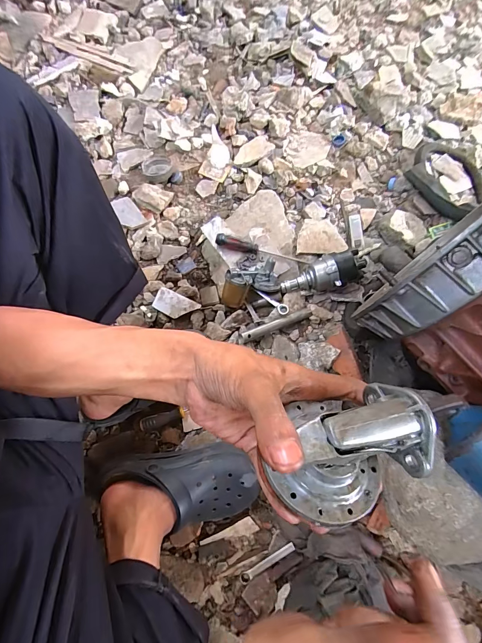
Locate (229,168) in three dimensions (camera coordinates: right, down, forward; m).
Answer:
(-0.031, -0.398, 0.895)

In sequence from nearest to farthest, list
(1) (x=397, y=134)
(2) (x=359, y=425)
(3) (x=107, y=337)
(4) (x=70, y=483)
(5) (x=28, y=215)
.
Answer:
(2) (x=359, y=425)
(3) (x=107, y=337)
(5) (x=28, y=215)
(4) (x=70, y=483)
(1) (x=397, y=134)

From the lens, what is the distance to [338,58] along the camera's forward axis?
1.049m

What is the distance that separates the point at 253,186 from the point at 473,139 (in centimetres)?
60.5

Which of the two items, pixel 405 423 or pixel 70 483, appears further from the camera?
pixel 70 483

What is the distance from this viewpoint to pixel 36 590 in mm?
321

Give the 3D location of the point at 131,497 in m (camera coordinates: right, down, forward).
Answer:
(-0.166, 0.267, 0.486)

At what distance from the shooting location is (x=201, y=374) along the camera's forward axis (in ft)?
0.728

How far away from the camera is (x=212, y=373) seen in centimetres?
21.7

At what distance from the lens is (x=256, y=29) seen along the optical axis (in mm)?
1065

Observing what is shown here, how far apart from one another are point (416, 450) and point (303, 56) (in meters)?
1.200

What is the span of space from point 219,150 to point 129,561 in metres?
0.920

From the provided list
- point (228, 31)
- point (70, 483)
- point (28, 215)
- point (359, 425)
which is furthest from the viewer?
point (228, 31)

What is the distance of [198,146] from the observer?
91.3 centimetres

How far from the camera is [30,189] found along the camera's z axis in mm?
322

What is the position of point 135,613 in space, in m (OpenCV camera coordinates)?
(-0.125, 0.346, 0.373)

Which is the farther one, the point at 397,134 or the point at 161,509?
the point at 397,134

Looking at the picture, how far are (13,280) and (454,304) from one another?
499mm

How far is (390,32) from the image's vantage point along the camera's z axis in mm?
1100

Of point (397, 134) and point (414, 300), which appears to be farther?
point (397, 134)

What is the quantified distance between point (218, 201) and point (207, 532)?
737 mm

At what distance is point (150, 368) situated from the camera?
0.839 ft

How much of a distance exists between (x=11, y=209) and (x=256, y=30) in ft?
3.630
